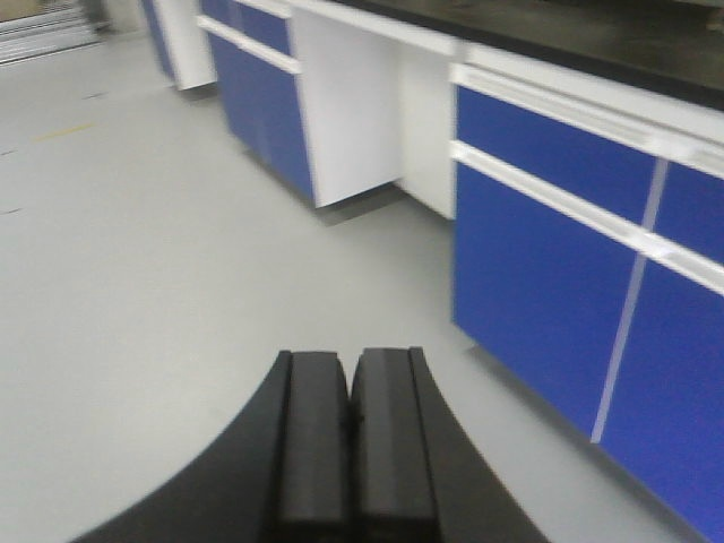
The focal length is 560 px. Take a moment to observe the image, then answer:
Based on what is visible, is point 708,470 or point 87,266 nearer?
point 708,470

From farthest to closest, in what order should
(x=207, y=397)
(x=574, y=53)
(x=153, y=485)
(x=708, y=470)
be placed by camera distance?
(x=207, y=397), (x=153, y=485), (x=708, y=470), (x=574, y=53)

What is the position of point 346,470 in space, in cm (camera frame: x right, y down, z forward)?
(0.0, 3.4, 8.5)

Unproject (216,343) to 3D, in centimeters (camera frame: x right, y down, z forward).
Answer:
(-33.8, 24.9, 142.6)

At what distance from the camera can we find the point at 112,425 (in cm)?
124.0

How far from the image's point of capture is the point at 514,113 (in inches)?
34.08

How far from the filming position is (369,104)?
5.494ft

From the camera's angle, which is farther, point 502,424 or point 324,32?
point 324,32

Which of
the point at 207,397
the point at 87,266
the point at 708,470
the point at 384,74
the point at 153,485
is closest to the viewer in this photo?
the point at 708,470

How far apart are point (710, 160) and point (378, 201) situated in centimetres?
133.4

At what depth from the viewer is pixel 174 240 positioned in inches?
72.59

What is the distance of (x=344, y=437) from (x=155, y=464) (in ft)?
3.962

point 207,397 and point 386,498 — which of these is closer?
point 386,498

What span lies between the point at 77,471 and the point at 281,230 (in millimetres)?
914

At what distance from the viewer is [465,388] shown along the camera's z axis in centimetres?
123.6

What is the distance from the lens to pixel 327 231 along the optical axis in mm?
1797

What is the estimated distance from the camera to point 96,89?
10.466 ft

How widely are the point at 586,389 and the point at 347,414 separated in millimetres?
978

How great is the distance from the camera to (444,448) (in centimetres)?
8.6

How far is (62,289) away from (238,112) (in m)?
0.872

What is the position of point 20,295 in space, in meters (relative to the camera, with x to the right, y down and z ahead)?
(-0.972, 0.149, 1.666)

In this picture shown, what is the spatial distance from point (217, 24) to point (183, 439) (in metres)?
1.377

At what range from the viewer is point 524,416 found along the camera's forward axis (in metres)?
1.163
